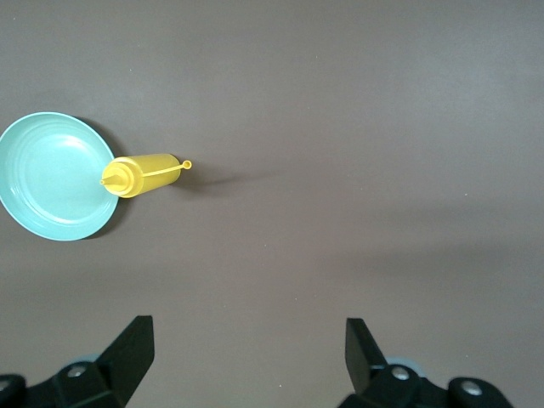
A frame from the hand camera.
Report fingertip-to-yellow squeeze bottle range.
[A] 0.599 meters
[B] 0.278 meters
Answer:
B
